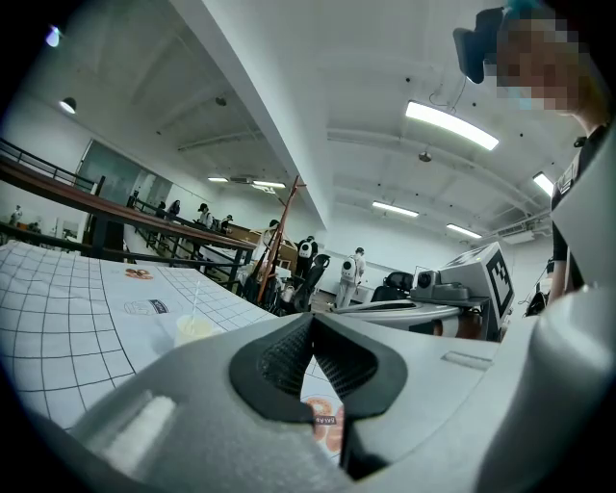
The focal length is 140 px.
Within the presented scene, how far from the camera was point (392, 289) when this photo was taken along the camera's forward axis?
137.6 centimetres

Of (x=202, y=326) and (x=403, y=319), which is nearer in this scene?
(x=403, y=319)

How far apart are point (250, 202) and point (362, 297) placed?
5.263 metres

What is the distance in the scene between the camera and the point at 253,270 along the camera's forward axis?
3.952 feet

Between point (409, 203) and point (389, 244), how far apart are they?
4.624ft

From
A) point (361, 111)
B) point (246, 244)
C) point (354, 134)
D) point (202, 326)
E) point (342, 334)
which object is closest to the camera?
point (342, 334)

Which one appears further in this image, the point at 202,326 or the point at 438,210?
the point at 438,210

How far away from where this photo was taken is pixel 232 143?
3346mm

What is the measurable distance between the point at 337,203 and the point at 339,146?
233.8 cm

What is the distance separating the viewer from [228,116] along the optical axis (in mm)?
2465

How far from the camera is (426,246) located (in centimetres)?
408.3

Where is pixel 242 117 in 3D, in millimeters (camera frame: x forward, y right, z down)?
(2391, -1479, -2716)

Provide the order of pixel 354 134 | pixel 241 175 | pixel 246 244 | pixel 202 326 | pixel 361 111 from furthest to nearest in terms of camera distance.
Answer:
pixel 241 175 > pixel 354 134 > pixel 361 111 > pixel 246 244 > pixel 202 326

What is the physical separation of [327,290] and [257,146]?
15.344ft

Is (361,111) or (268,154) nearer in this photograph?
(361,111)

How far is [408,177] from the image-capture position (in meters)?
2.884

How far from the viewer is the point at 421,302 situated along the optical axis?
13.1cm

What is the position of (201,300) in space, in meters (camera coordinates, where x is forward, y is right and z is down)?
(0.490, -0.443, 0.234)

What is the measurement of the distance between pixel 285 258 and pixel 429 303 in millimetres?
5037

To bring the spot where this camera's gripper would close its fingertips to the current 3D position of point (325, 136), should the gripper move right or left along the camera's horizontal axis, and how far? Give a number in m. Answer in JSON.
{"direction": "right", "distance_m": 0.285}

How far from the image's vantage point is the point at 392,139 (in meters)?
2.043

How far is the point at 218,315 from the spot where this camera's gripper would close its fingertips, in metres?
0.531

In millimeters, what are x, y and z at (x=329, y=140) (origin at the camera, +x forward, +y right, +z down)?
(2541, 379, -2068)

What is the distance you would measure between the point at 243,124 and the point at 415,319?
4.192m

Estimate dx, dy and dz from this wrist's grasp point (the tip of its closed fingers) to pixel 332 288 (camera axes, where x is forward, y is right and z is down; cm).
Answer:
(441.7, 69.5, 138.9)

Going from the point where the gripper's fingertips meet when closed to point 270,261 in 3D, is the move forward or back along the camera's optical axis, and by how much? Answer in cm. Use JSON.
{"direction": "forward", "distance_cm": 102.4}

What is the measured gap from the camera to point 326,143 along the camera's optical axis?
102.64 inches
